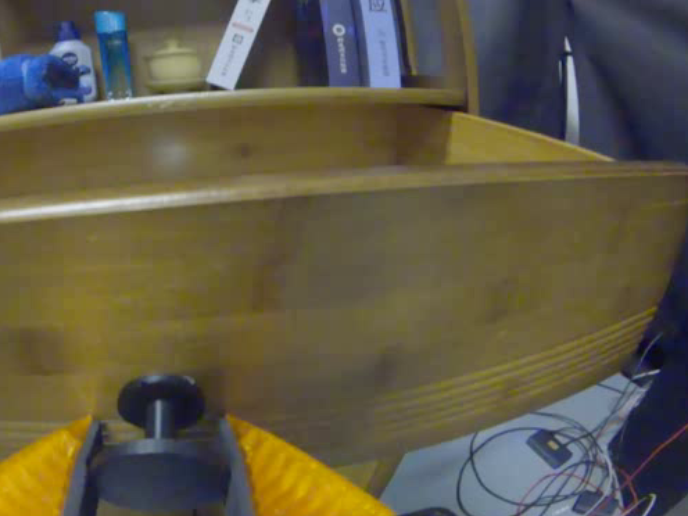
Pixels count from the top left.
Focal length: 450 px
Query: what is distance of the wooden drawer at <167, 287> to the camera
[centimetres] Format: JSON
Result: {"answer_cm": 11.4}
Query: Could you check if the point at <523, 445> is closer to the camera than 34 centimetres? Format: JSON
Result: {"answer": false}
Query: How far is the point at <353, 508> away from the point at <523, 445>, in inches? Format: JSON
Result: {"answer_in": 18.4}
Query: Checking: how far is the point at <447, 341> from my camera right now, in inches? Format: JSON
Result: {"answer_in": 6.5}
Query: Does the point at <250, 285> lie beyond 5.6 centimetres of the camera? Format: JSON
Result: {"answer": true}
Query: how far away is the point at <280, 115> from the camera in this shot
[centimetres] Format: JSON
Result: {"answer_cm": 38.2}
